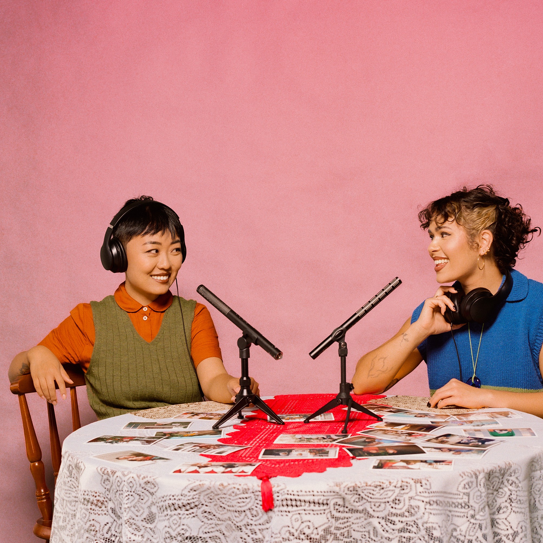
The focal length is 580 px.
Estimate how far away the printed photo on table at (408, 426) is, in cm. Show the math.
Endpoints: (371, 424), (446, 426)
Actual size ≈ 18.4 cm
Size in the image = √((446 − 371)² + (426 − 424)²) = 75 px
Distance = focal length × actual size / size in the image = 580 × 18.4 / 75 = 142.3 cm
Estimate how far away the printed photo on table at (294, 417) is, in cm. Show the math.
Endpoints: (244, 417), (334, 417)
Actual size ≈ 25.0 cm
Size in the image = 334 − 244 = 90 px
Distance = focal length × actual size / size in the image = 580 × 25.0 / 90 = 161.1 cm
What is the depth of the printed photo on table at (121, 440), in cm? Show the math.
Endpoints: (90, 439), (158, 441)
Actual size ≈ 16.0 cm
Size in the image = √((158 − 90)² + (441 − 439)²) = 68 px
Distance = focal length × actual size / size in the image = 580 × 16.0 / 68 = 136.5 cm
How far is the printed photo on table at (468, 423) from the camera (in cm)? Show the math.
Endpoints: (445, 424), (498, 422)
Actual size ≈ 13.5 cm
Size in the image = √((498 − 445)² + (424 − 422)²) = 53 px
Distance = focal length × actual size / size in the image = 580 × 13.5 / 53 = 147.7 cm
